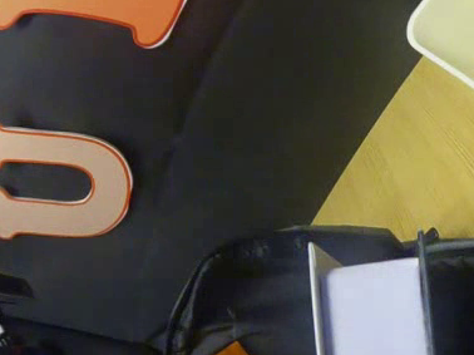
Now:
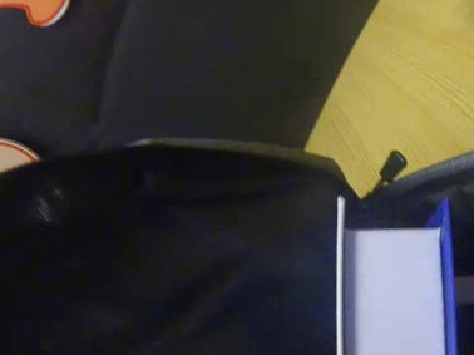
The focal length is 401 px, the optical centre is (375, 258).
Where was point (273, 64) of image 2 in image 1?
[333, 107]
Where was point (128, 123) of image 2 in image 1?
[211, 141]
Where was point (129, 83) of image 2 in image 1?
[217, 109]
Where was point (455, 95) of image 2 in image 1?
[470, 165]
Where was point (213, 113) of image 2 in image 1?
[280, 141]
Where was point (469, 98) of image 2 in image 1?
out of view
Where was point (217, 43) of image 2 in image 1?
[292, 86]
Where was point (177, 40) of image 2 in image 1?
[261, 81]
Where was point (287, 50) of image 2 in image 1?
[345, 97]
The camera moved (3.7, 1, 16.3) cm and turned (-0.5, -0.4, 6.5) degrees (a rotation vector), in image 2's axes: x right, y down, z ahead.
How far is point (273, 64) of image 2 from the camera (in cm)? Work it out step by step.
In image 1: (333, 107)
Lens distortion: too large to triangulate
Depth by eye ≈ 47.9 cm
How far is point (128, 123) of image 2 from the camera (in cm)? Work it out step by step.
In image 1: (211, 141)
Lens distortion: too large to triangulate
Depth by eye ≈ 42.6 cm
